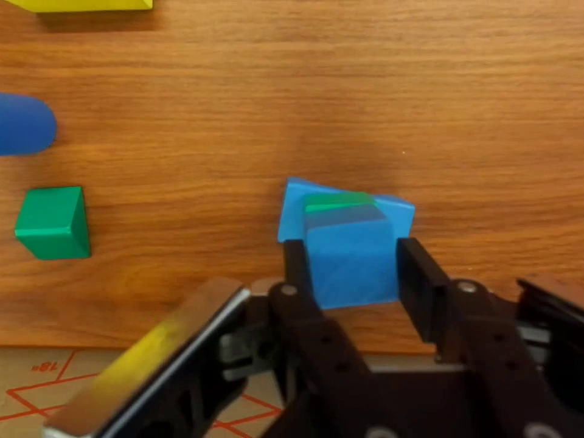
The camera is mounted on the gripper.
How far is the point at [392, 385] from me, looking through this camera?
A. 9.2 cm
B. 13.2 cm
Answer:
A
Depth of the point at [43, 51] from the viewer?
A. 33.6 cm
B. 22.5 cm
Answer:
B
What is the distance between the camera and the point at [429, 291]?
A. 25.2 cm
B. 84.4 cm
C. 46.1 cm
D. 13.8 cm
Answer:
D
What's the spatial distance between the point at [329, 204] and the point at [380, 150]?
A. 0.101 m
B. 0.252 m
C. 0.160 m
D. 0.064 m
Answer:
D
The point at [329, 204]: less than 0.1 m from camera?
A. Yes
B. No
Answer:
B
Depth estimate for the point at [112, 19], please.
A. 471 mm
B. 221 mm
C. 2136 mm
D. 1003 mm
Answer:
B
